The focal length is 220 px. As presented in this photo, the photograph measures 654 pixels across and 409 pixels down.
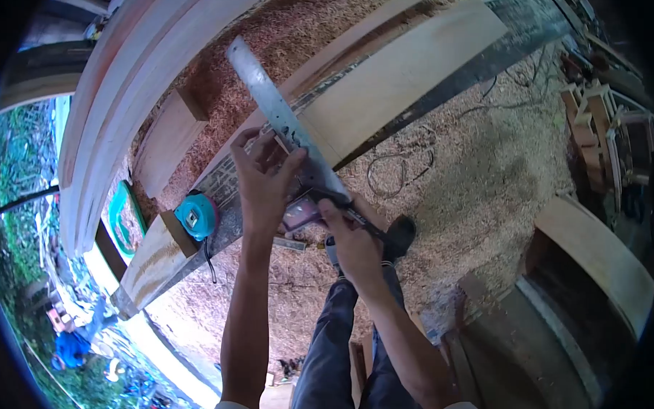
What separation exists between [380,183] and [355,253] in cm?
66.7

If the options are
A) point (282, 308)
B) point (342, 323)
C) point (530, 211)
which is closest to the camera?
point (342, 323)

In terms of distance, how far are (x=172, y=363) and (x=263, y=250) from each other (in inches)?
97.99

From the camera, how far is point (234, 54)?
0.860 feet

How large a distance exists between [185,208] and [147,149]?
2.189 feet

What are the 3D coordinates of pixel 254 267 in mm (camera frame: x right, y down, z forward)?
(-86, 74, 246)

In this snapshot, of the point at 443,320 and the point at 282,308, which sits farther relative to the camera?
the point at 282,308

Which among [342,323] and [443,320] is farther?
[443,320]

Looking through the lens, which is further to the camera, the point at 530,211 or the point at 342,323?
the point at 530,211

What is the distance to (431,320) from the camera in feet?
3.069

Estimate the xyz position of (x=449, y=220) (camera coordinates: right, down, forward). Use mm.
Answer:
(525, 70, 857)

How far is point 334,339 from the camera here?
543 mm

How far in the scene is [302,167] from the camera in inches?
11.18

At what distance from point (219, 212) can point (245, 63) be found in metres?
0.257

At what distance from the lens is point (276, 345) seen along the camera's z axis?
1184 millimetres

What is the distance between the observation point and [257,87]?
26.9 centimetres

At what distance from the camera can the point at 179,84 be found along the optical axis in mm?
765

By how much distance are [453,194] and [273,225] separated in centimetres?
83.4

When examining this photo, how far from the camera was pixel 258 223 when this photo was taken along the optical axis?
0.245m

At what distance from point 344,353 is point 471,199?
2.556 ft

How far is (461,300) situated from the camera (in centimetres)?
88.9

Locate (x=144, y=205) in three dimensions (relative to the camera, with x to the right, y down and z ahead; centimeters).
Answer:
(-95.8, 0.8, 87.9)

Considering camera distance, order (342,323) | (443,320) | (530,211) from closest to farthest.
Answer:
(342,323) < (530,211) < (443,320)
